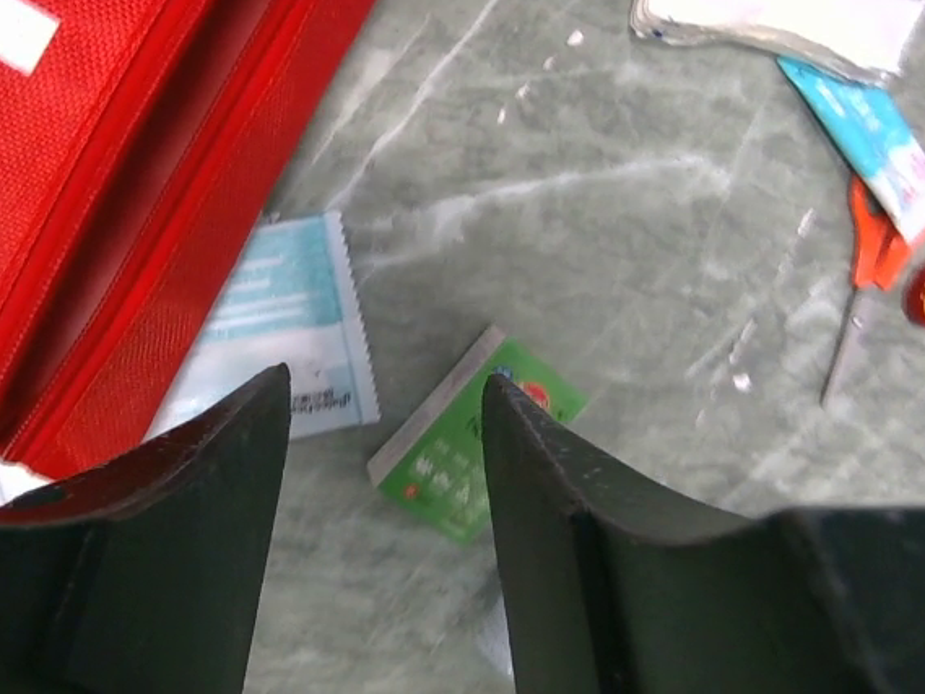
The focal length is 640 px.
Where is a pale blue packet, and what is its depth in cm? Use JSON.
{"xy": [862, 117], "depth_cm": 19.3}
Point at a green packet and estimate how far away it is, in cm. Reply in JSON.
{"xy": [429, 467], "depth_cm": 17.8}
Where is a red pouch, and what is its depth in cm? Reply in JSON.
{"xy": [111, 80], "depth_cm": 12.2}
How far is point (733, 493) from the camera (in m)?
0.229
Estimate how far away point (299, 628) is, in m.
0.201
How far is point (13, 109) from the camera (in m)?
0.119
